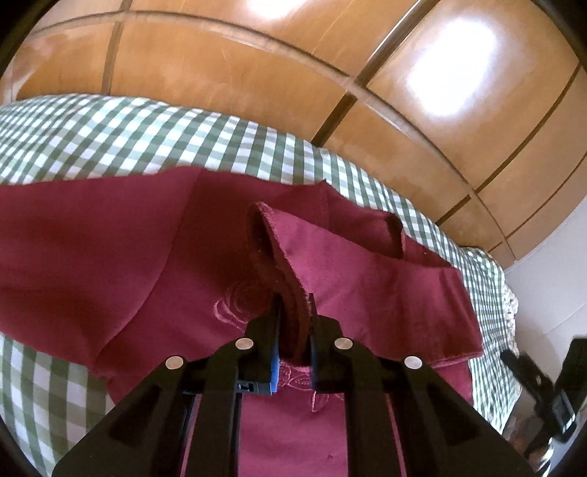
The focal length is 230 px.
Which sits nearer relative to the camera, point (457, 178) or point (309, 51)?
point (309, 51)

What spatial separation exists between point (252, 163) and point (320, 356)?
0.713 ft

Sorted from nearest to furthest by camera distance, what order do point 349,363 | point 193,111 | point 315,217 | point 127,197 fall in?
point 349,363 → point 127,197 → point 315,217 → point 193,111

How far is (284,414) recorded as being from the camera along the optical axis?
0.376 feet

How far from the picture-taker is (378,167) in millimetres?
375

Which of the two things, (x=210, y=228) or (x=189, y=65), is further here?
(x=189, y=65)

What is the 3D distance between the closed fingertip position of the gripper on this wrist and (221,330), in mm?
48

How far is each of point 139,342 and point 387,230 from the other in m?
0.292

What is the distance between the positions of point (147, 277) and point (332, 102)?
12.59 inches

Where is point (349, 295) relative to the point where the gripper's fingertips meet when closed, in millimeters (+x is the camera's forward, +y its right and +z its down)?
(50, 46, 7)

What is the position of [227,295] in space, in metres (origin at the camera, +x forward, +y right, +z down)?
(0.141, -0.044, 0.034)

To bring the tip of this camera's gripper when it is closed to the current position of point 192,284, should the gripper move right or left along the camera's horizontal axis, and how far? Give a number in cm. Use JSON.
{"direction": "left", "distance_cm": 6.4}

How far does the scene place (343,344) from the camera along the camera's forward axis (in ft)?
0.253

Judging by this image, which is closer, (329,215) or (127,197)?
(127,197)

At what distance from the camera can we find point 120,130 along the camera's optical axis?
17.5cm

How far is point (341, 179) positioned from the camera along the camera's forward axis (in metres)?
0.309

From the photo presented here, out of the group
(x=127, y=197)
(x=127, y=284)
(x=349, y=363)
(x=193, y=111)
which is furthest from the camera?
(x=193, y=111)

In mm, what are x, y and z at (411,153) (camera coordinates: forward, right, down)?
(348, 212, -163)

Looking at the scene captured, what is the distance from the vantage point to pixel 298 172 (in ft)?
0.886

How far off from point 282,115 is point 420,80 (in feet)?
0.745

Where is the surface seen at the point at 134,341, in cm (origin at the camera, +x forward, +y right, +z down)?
(9.5, -9.0, 5.5)

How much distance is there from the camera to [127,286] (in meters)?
0.109

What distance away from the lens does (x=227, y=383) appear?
0.192 feet

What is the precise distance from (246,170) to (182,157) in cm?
7.1

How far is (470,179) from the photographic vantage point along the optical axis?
14.99 inches

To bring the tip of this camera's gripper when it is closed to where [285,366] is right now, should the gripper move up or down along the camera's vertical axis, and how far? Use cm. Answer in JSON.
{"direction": "down", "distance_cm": 4.7}

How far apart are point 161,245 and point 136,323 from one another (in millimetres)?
55
